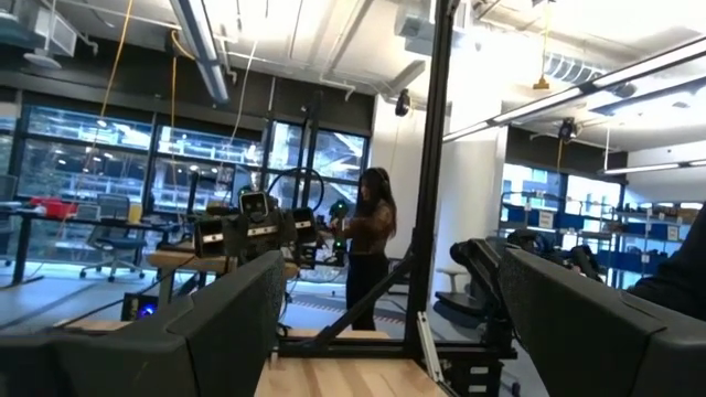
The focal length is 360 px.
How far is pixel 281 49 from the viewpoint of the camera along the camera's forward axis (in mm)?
4393

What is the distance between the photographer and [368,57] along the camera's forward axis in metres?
4.375

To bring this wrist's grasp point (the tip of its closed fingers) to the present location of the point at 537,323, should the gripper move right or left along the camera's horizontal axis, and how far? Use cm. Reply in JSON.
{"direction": "right", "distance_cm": 3.4}

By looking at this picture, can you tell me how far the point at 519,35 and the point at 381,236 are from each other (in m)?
2.527

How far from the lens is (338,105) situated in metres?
5.154

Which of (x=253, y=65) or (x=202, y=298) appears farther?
(x=253, y=65)

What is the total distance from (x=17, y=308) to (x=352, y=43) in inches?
157.46

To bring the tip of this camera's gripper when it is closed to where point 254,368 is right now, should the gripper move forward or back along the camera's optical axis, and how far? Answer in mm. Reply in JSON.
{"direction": "back", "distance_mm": 25}

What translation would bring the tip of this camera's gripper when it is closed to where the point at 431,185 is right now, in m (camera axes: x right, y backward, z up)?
(0.165, -0.721, 0.057)

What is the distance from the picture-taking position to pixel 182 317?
6.5cm

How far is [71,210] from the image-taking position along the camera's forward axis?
3.623 m

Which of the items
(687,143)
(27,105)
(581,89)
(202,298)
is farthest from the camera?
(687,143)

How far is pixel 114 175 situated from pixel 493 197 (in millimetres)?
4667

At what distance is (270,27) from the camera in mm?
3944

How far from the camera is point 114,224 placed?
3598mm

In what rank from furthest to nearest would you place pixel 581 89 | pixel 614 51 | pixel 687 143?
pixel 687 143 → pixel 614 51 → pixel 581 89

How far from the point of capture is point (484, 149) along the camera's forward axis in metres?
4.538

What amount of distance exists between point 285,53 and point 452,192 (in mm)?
2727

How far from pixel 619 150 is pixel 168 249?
625.3 centimetres

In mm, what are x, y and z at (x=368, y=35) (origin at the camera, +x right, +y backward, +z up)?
(138, -3936, 1838)

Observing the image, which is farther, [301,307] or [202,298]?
[301,307]

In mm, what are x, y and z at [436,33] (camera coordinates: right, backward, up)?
(191, -854, 404)

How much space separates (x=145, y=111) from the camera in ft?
14.797

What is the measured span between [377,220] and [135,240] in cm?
307.7

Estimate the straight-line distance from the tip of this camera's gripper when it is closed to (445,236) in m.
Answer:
4.397

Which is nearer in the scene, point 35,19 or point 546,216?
point 35,19

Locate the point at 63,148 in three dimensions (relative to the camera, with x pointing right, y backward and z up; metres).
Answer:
(-3.504, -4.226, 0.644)
